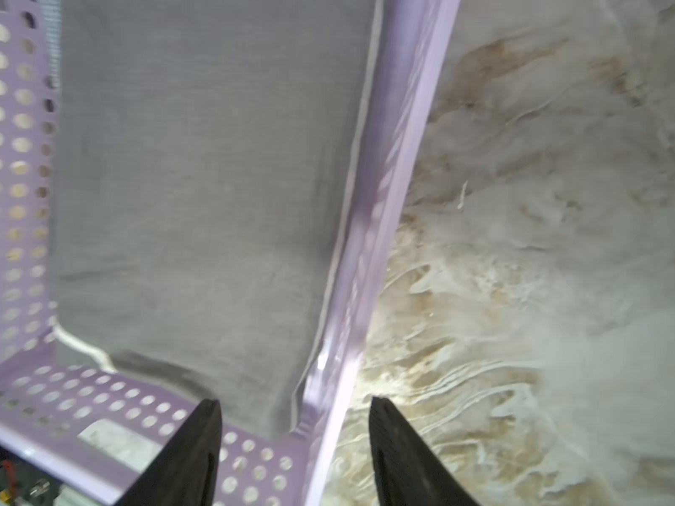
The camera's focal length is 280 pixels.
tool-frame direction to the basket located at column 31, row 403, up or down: Down.
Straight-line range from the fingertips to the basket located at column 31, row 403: 8.3 inches.
